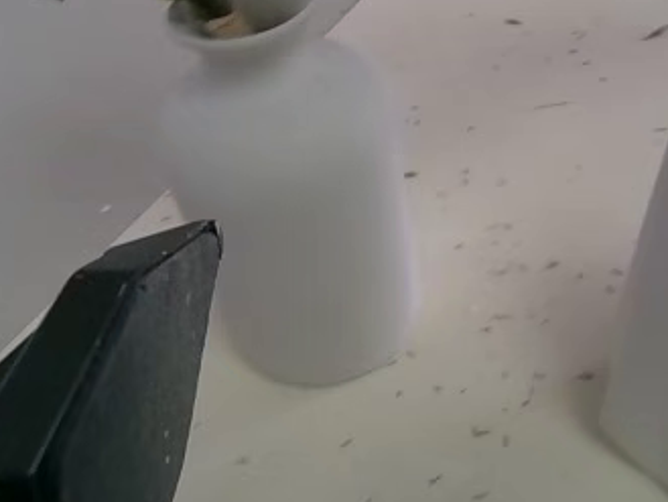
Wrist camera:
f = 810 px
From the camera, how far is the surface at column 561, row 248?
Looking through the camera, the surface at column 561, row 248 is about 32.2 centimetres away.
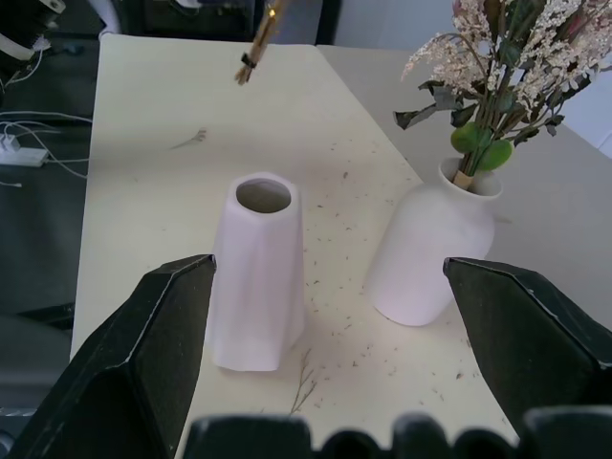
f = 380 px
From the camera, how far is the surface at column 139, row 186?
Looking through the camera, the surface at column 139, row 186 is about 40.4 centimetres away.
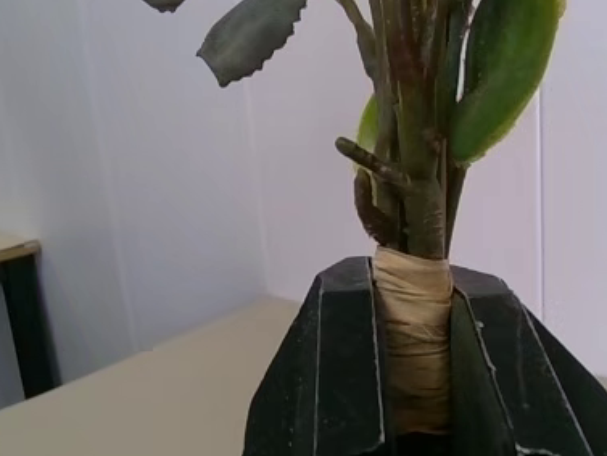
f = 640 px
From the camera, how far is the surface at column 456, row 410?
Looking through the camera, the surface at column 456, row 410 is about 7.8 centimetres away.
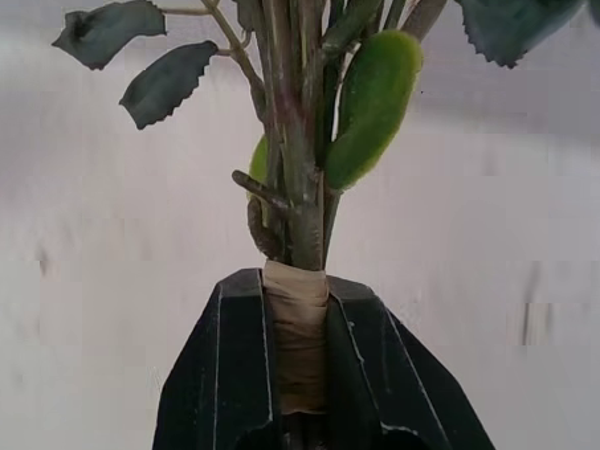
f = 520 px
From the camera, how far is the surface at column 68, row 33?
Looking through the camera, the surface at column 68, row 33 is about 9.5 centimetres away.
